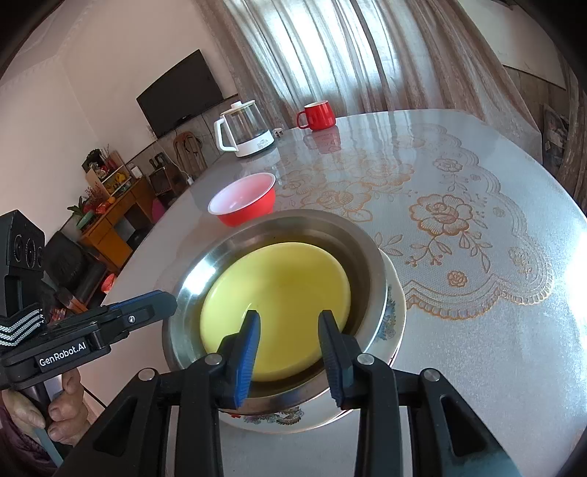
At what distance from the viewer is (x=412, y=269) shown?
198 mm

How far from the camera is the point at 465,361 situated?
12.0cm

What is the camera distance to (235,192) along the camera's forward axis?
1.209ft

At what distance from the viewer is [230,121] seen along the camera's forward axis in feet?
1.86

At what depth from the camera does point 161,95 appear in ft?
5.10

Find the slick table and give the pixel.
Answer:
(477, 330)

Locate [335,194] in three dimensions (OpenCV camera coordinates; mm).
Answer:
(72, -95, 333)

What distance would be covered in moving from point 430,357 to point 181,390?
0.552 ft

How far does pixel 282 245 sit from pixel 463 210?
0.772 feet

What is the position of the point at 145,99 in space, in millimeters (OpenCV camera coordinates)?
(-1504, -1650, 1581)

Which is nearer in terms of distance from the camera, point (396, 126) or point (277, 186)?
point (277, 186)

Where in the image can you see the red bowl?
[244,200]

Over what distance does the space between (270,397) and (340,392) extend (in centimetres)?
4.9

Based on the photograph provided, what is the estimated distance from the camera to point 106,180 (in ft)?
6.88

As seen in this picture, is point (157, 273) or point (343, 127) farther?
point (343, 127)

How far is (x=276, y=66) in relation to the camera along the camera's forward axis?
1.28 m

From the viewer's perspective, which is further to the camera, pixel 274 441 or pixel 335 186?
pixel 335 186

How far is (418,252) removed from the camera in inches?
8.17

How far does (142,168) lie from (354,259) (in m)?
3.09
